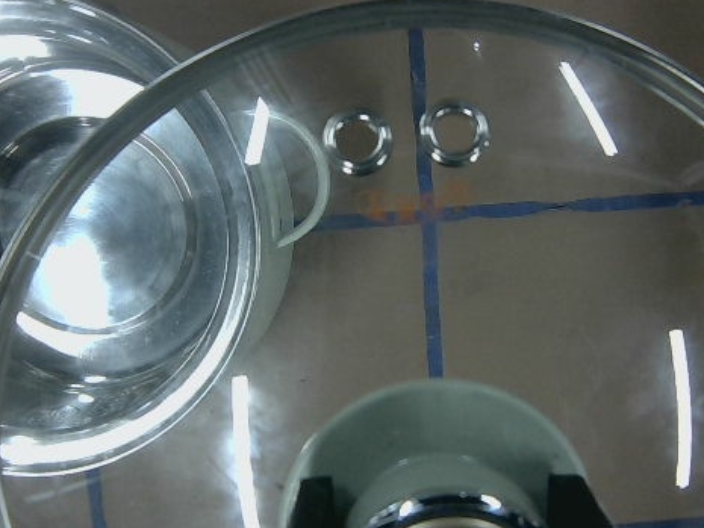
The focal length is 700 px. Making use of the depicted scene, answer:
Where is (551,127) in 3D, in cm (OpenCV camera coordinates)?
(13.3, -9.1, 45.9)

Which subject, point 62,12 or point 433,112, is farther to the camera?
point 433,112

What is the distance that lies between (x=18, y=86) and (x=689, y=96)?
37.5 centimetres

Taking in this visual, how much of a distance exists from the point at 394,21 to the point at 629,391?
0.381 m

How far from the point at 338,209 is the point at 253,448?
0.584 feet

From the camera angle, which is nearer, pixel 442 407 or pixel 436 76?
pixel 442 407

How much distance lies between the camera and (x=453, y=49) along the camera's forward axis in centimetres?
45.4

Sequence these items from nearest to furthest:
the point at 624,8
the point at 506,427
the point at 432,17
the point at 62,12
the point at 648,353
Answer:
the point at 506,427 < the point at 432,17 < the point at 62,12 < the point at 624,8 < the point at 648,353

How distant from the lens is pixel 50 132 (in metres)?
0.436

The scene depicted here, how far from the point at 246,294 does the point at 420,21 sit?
19.8 cm

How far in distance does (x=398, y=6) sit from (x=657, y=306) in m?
0.365

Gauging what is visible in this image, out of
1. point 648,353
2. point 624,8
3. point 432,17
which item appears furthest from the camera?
point 648,353

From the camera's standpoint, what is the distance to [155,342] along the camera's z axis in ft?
1.453

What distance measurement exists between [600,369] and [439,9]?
36.1 centimetres

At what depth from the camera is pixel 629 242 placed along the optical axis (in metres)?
0.471

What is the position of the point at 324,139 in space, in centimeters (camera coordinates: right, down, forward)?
(-1.8, -8.2, 46.0)

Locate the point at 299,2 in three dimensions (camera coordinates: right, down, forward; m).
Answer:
(-0.034, -0.171, 0.456)

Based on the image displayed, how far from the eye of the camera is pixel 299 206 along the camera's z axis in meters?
0.458

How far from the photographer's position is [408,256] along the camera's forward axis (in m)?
0.476

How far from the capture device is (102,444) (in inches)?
14.61

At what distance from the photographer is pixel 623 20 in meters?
0.452

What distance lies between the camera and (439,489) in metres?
0.132

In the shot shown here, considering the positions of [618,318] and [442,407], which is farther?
[618,318]
